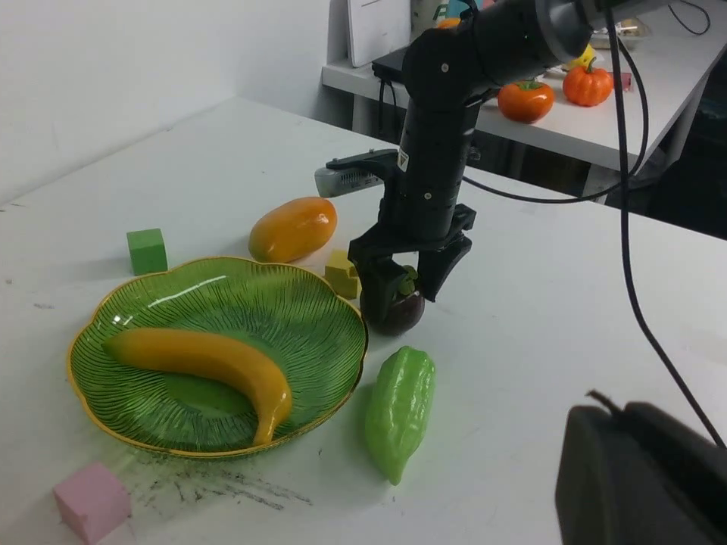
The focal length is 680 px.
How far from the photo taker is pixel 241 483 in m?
0.476

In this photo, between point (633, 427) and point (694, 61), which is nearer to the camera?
point (633, 427)

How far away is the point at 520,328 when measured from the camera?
62.3 cm

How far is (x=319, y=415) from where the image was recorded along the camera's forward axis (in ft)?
1.665

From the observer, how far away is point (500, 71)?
443 millimetres

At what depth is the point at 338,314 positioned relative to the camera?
584mm

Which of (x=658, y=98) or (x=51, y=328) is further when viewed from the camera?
(x=658, y=98)

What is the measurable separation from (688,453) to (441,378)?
18.56 inches

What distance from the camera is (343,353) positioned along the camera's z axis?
1.824 ft

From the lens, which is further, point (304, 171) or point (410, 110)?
point (304, 171)

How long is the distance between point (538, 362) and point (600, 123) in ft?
1.602

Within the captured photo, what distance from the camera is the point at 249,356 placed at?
523 mm

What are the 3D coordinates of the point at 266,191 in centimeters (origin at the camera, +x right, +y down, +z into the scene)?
(-11.2, -9.3, 78.5)

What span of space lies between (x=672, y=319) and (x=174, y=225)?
498 millimetres

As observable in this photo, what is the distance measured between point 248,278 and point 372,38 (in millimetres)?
631

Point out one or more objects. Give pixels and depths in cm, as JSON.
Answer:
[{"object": "mangosteen", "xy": [397, 317], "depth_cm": 57.1}]

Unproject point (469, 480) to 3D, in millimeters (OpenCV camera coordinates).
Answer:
(75, 147, 484)

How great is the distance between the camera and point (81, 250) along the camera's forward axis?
2.210 ft
